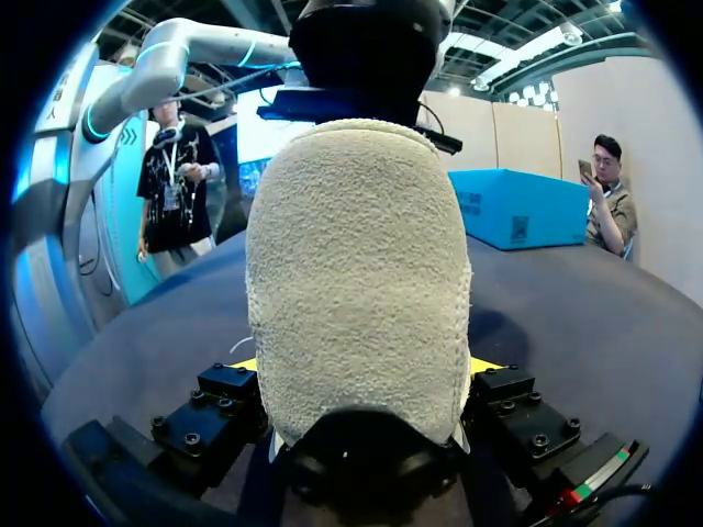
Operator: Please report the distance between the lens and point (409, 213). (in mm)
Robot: 58 mm.
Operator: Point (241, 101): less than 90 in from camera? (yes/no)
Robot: Yes.
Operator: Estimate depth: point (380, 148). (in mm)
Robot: 59 mm.
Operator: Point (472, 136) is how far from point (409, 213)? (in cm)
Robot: 256.5 cm.
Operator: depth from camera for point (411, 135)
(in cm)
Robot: 6.4 cm.
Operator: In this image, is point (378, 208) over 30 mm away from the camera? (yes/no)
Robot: Yes.
